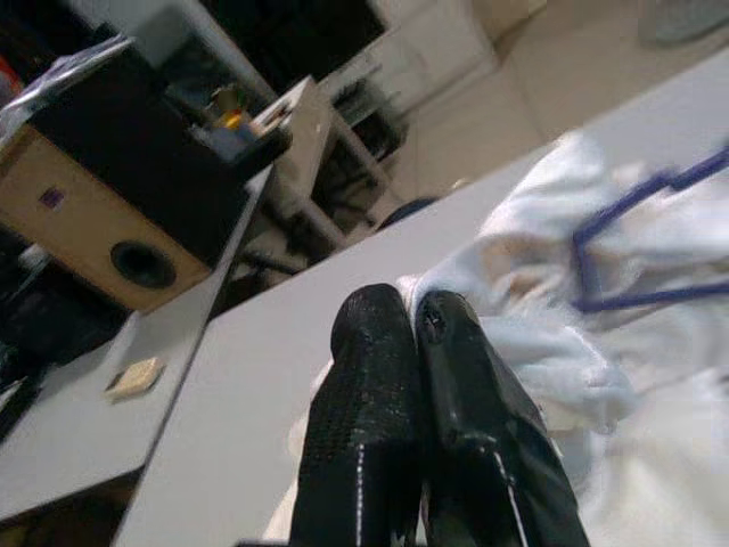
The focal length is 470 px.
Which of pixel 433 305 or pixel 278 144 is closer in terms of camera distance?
pixel 433 305

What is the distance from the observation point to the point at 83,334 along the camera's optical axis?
91.1 centimetres

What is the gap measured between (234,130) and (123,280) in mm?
420

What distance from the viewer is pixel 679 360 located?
0.228 m

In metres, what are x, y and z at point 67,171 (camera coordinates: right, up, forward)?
(-0.411, 0.146, 0.646)

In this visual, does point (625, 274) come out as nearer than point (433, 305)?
No

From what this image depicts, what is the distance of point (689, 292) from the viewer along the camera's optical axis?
23.5 centimetres

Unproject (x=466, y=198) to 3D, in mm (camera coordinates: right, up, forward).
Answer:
(111, 81, 487)

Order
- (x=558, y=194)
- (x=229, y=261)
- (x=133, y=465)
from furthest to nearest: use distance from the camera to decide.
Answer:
1. (x=229, y=261)
2. (x=133, y=465)
3. (x=558, y=194)

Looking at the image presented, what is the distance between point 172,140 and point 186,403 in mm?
497

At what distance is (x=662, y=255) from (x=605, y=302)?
3.6 cm

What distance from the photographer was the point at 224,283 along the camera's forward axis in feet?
2.494

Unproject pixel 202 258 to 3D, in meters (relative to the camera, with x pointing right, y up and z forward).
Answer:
(-0.272, 0.029, 0.788)

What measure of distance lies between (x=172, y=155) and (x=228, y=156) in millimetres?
253

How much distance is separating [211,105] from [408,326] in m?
1.086

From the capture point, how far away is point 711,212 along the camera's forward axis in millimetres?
237

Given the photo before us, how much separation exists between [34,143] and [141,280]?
0.288m

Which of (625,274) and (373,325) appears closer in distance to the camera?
(373,325)

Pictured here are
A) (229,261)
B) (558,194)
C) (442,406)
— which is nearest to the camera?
(442,406)

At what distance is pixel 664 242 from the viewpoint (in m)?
0.232

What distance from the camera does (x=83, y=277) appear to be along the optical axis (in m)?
0.831

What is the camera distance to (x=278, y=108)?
121.2cm

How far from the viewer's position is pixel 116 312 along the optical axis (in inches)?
35.88
